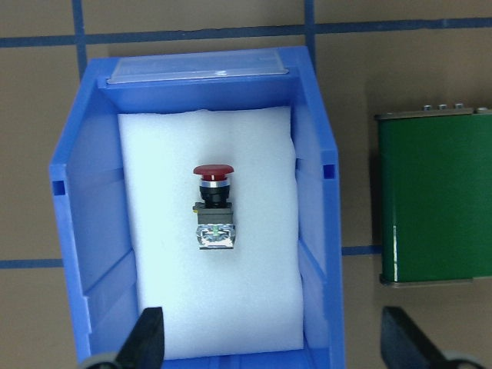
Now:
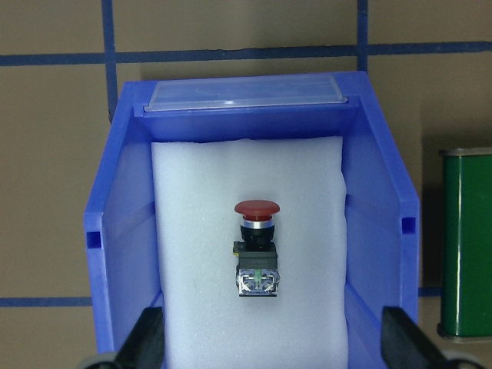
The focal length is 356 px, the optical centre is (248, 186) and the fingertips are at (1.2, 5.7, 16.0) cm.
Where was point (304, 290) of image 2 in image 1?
[261, 245]
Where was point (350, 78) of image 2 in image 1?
[291, 52]
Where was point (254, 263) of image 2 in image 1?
[211, 219]
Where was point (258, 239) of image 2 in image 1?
[214, 196]
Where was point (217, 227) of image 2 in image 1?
[180, 190]
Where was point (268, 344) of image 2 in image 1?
[231, 296]
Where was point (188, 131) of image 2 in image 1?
[149, 102]
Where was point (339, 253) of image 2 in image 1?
[291, 211]
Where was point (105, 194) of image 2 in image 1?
[69, 150]
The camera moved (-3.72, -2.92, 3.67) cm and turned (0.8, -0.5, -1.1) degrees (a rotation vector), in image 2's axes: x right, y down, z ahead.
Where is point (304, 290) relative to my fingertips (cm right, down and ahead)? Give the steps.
Same point in image 1: (261, 245)
Lens distortion: small
Without the rotation = (261, 245) rotated by (-0.8, 0.5, 1.1) degrees = (263, 250)
Shift in x = 263 − 304 = -41 px
Pixels from centre = 263 − 248 = 15 px
Depth = (focal length × move right − pixels from centre × move ahead) ÷ shift = (356 × (-3.72) − 15 × 3.67) ÷ (-41) = (-1324.32 − 55.05) ÷ (-41) = -1379.37 ÷ (-41) = 33.6 cm
Right of the camera = (x − centre x) × depth ÷ focal length = (304 − 248) × 33.6 ÷ 356 = 5.3 cm
Down from the camera = (y − centre y) × depth ÷ focal length = (290 − 186) × 33.6 ÷ 356 = 9.8 cm
From the fingertips = (right, down, depth) − fingertips = (5.3, 9.8, 33.6) − (1.2, 5.7, 16.0) = (4.1, 4.1, 17.6) cm
Between the fingers? no
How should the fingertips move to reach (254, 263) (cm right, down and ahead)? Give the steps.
Same point in image 1: (211, 219)
Lens distortion: small
Without the rotation = (211, 219) rotated by (-0.8, 0.5, 1.1) degrees = (213, 223)
Shift in x = 213 − 254 = -41 px
Pixels from centre = 213 − 248 = -35 px
Depth = (focal length × move right − pixels from centre × move ahead) ÷ shift = (356 × (-3.72) − (-35) × 3.67) ÷ (-41) = (-1324.32 − (-128.45)) ÷ (-41) = -1195.87 ÷ (-41) = 29.2 cm
Right of the camera = (x − centre x) × depth ÷ focal length = (254 − 248) × 29.2 ÷ 356 = 0.5 cm
Down from the camera = (y − centre y) × depth ÷ focal length = (263 − 186) × 29.2 ÷ 356 = 6.3 cm
From the fingertips = (right, down, depth) − fingertips = (0.5, 6.3, 29.2) − (1.2, 5.7, 16.0) = (-0.7, 0.6, 13.2) cm
Between the fingers? no
